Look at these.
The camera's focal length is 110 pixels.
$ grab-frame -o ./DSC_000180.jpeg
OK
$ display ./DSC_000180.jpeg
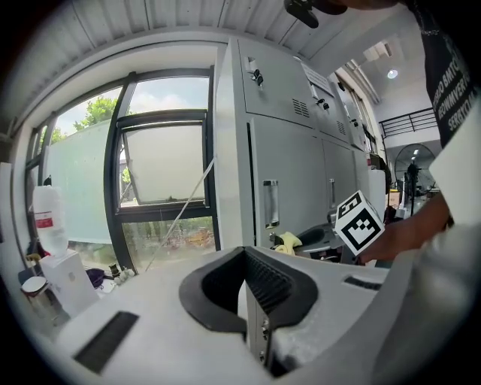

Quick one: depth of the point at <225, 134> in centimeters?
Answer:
It's about 36.0 centimetres away.
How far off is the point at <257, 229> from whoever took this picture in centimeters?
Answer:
Roughly 25.2 centimetres from the viewpoint.
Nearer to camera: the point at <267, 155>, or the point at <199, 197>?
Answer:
I'd say the point at <267, 155>.
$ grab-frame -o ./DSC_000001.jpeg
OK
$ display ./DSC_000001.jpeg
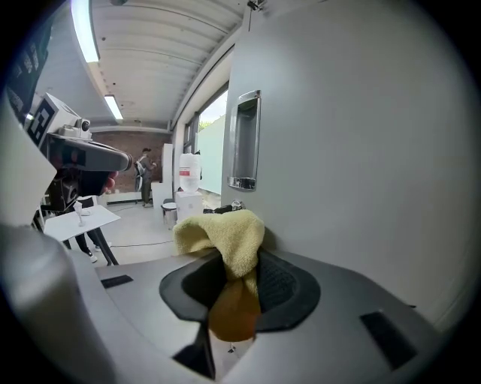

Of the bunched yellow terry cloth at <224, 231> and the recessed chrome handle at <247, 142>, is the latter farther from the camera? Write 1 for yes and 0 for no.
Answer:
1
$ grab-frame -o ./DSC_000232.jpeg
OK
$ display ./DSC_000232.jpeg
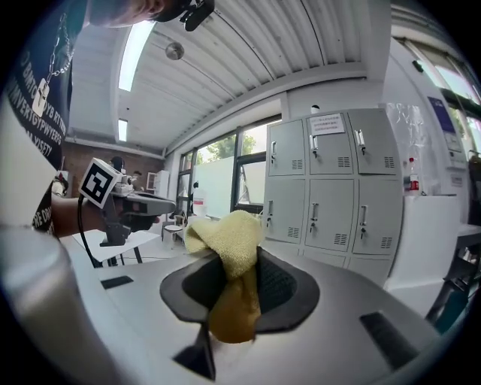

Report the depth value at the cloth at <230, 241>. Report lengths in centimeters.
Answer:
Roughly 8.7 centimetres from the viewpoint.
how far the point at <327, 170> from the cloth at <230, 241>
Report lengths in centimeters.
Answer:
~75.6 centimetres
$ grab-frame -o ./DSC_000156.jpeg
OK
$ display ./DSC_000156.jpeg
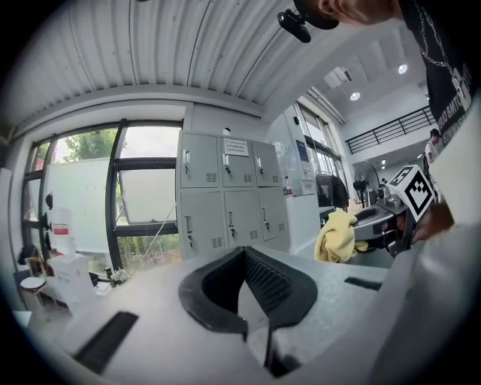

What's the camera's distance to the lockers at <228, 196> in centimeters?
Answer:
Roughly 81.9 centimetres.
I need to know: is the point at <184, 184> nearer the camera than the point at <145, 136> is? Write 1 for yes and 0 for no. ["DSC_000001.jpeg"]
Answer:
1
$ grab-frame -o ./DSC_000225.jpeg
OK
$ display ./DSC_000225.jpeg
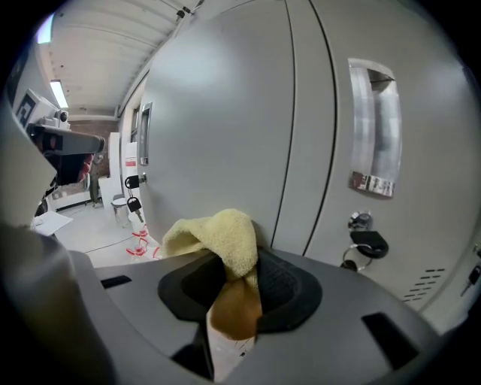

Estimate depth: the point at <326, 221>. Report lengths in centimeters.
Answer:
Approximately 7.2 centimetres.
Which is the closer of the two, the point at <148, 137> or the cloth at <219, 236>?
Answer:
The cloth at <219, 236>, I think.
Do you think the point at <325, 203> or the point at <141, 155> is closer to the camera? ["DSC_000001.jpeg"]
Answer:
Going with the point at <325, 203>.
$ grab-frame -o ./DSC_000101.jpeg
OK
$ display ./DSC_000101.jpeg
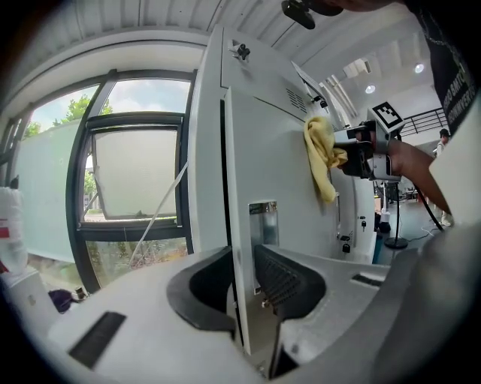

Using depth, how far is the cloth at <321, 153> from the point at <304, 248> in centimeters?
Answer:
Somewhere around 17.7 centimetres.
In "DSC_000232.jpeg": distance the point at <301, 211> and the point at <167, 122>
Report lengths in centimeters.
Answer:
Somewhere around 330.6 centimetres.
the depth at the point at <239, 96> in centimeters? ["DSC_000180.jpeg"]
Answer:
It's roughly 25.0 centimetres from the lens.
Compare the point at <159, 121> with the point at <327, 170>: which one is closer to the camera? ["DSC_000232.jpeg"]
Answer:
The point at <327, 170> is closer.
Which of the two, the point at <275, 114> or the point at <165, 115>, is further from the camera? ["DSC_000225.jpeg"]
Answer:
That's the point at <165, 115>.
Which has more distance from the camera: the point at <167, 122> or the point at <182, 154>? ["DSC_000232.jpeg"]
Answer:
The point at <182, 154>, by depth.
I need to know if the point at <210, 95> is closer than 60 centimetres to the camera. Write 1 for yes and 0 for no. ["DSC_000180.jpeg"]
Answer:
0
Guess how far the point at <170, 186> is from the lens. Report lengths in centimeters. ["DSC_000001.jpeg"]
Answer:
I'd estimate 320.8 centimetres.
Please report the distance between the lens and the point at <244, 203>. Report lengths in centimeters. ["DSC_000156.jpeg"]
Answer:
Approximately 86.8 centimetres.
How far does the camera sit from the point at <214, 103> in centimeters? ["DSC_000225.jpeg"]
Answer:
9.3 centimetres or so.
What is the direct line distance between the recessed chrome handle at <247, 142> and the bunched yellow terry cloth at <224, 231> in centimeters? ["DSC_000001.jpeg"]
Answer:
About 9.5 centimetres apart.
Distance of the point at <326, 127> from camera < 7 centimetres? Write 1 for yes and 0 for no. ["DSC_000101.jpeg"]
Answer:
0
